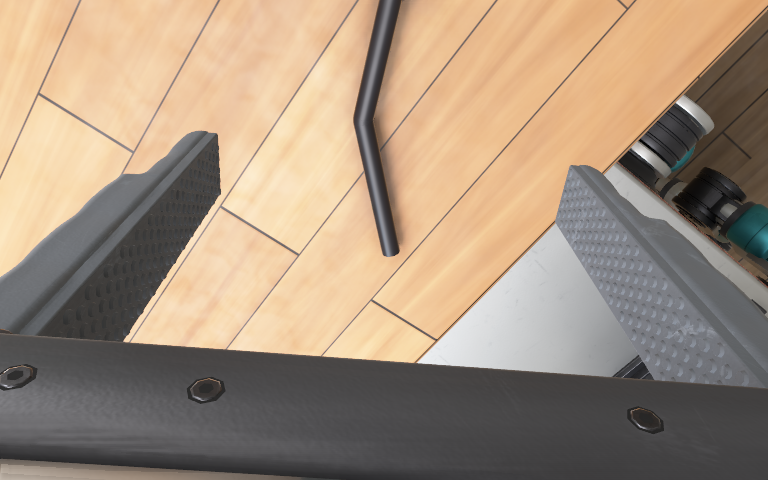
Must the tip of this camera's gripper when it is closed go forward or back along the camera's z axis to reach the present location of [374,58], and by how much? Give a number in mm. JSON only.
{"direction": "forward", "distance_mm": 190}

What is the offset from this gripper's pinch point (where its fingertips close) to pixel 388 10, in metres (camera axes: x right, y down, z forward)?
(0.000, -0.136, 0.175)

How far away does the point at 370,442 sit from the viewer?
0.218ft

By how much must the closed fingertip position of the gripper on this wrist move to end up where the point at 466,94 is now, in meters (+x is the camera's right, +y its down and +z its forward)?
(0.061, -0.090, 0.221)

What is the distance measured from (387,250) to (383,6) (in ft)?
0.638

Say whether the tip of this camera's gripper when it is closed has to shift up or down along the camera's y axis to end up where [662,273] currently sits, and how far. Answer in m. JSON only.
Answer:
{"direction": "down", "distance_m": 0.031}

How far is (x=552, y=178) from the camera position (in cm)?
46.0

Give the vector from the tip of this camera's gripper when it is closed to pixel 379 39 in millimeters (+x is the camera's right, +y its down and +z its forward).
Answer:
(-7, -119, 184)

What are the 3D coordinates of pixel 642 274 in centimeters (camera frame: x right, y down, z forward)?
(6.8, 0.9, 14.6)

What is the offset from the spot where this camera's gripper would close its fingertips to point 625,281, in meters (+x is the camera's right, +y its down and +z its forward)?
(0.064, 0.035, -0.053)

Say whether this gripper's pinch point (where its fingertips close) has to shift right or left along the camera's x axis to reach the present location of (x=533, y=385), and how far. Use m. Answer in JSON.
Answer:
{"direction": "right", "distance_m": 0.018}

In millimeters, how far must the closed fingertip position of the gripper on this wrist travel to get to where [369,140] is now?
226

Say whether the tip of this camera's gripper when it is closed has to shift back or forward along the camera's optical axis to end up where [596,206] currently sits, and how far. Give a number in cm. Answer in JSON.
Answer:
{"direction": "back", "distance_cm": 2.9}

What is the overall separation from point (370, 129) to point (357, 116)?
14 millimetres

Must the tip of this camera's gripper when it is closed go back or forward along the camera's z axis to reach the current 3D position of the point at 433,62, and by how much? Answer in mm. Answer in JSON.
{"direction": "forward", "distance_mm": 210}

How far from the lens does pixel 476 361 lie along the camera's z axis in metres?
0.689

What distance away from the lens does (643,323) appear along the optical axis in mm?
142

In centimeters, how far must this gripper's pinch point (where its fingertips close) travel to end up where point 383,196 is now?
24.4

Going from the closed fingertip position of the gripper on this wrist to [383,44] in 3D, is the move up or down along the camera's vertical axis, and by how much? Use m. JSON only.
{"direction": "up", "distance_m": 0.116}
